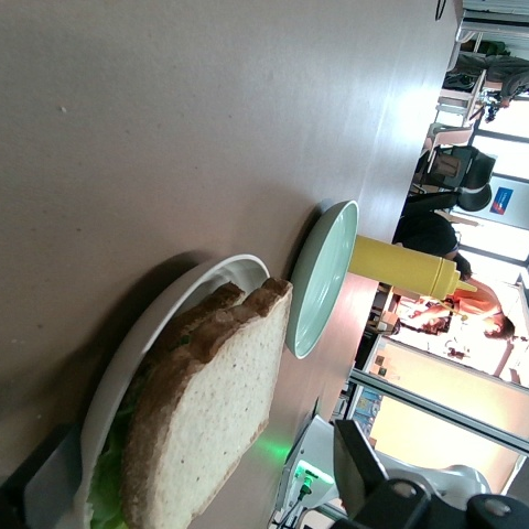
<question>What left/right and up/down correction puts the blue plate at (330,258) dead ahead of the jaws in centimeters?</question>
<answer>Right by 13.3 cm, up by 4.1 cm</answer>
<question>Is the gripper pointing at the sandwich at (197,399) tightly enough, meaning within 2 cm? Return a boolean.</question>
<answer>True</answer>
<question>Is the sandwich at (197,399) beyond where the jaws end up after a 6 cm advance along their pointing direction? Return a boolean.</question>
<answer>False</answer>
<question>How far forward until the jaws are level with the blue plate at (330,258) in centimeters?</question>
<answer>40.8 cm</answer>
